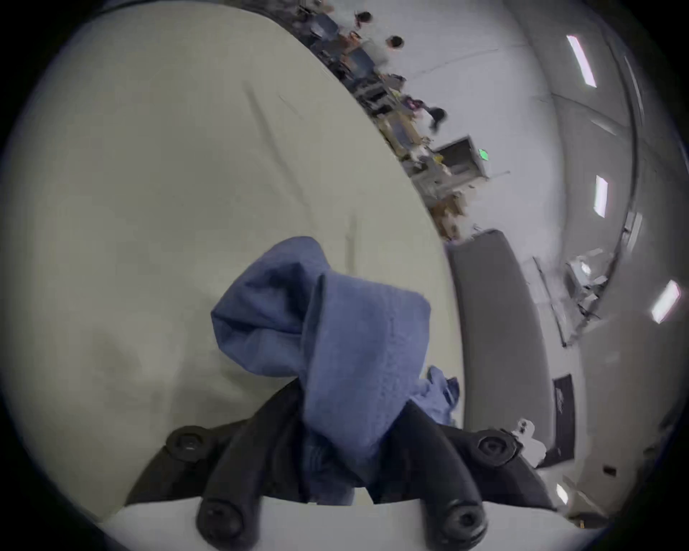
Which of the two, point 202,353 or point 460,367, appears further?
point 460,367

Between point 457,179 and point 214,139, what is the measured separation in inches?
291.61

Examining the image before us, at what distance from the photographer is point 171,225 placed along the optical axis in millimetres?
130

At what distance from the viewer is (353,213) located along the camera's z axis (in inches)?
15.51

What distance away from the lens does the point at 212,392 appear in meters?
0.126

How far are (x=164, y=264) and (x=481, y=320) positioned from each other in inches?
52.26

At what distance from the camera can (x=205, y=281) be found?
0.150 metres

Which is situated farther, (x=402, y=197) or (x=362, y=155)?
(x=402, y=197)

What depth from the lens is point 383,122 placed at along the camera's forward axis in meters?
2.167

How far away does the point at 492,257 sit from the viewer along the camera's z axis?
3.885 feet

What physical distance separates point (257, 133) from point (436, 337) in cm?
75.5

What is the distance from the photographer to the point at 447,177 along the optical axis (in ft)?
9.181

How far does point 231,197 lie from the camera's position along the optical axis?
18.6 centimetres

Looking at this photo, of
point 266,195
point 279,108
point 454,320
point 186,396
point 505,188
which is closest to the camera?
point 186,396

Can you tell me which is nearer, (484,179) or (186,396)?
(186,396)

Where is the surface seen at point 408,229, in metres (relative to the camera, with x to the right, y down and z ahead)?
(0.241, -0.178, 0.732)

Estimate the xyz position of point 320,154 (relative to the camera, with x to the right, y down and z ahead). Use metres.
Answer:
(-0.048, -0.242, 0.358)

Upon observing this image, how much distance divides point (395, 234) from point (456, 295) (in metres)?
0.920

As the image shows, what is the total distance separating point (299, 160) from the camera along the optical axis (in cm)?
29.7

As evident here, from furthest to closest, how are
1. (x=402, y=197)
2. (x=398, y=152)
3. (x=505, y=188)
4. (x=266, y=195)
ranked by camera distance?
(x=505, y=188) > (x=398, y=152) > (x=402, y=197) > (x=266, y=195)

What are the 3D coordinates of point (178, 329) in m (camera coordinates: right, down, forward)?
(-0.130, 0.041, 0.121)

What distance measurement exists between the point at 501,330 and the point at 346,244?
1.086 metres

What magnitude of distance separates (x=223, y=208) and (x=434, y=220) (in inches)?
236.48
